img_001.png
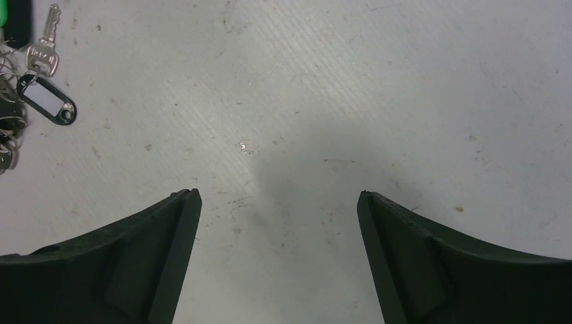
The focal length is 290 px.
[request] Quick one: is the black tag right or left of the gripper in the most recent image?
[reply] left
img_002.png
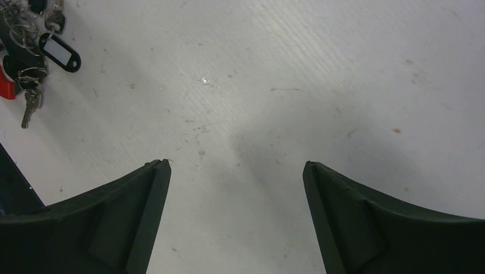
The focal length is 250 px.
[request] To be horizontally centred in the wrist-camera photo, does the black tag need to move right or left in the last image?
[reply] right
